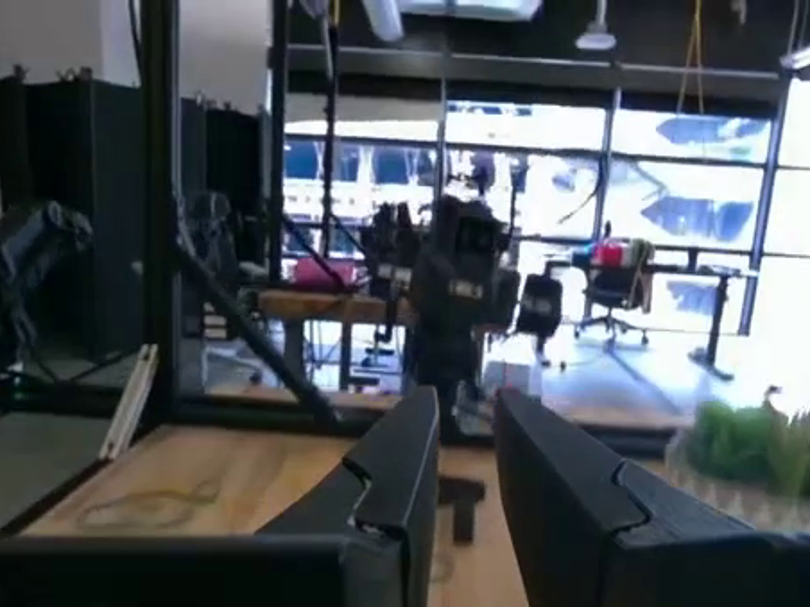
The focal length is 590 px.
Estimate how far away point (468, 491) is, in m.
0.626
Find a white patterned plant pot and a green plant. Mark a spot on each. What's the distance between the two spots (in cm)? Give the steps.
White patterned plant pot: pixel (767, 511), depth ≈ 39.2 cm
Green plant: pixel (755, 446), depth ≈ 42.2 cm
Gap across the image ≈ 3.8 cm
Depth gap = 42.2 - 39.2 = 3.0 cm
Total distance = sqrt(gap across the image^2 + depth gap^2) = sqrt(3.8^2 + 3.0^2) = 4.8 cm
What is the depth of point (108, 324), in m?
3.098
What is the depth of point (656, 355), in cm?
455.7
